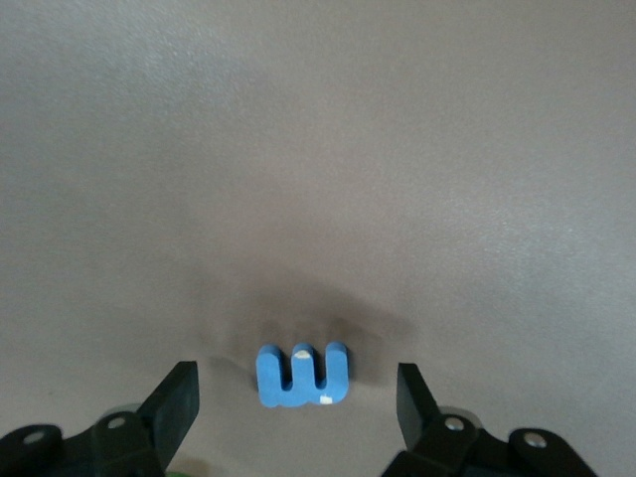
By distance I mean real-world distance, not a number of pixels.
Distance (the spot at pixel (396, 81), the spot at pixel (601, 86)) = 7.6 centimetres
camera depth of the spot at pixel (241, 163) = 14.6 centimetres
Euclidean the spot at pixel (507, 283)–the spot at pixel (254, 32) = 13.6 centimetres
